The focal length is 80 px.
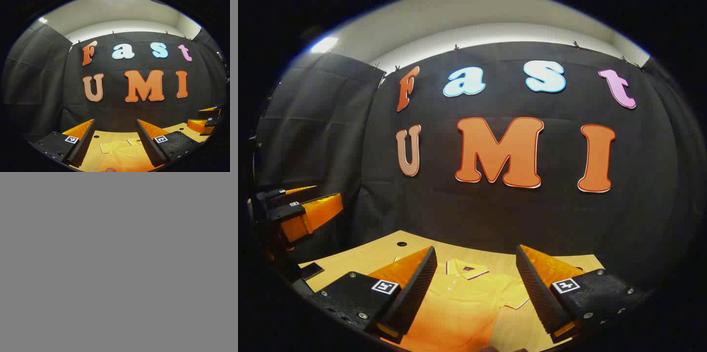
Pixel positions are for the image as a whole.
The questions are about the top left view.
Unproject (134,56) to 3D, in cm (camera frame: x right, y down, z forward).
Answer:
(22.2, -37.2, 78.6)

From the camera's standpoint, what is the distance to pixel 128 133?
2.082 ft

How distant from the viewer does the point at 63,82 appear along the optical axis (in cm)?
92.4

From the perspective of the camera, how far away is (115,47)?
2.787 feet

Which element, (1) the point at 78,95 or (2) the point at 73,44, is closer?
(1) the point at 78,95

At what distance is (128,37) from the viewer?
2.849 feet

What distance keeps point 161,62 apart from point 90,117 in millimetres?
1052

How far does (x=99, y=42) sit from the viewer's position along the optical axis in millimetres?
982

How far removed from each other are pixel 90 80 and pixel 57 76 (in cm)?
51.1

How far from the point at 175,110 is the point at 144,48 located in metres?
0.890

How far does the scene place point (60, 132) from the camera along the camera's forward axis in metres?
0.603

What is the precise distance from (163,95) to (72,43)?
1.908 metres

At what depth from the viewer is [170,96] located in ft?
2.061

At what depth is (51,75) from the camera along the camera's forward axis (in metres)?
0.732

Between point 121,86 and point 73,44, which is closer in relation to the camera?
point 121,86

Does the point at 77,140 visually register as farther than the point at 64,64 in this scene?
No

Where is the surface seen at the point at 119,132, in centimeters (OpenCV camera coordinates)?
(5.0, 56.6, 67.6)
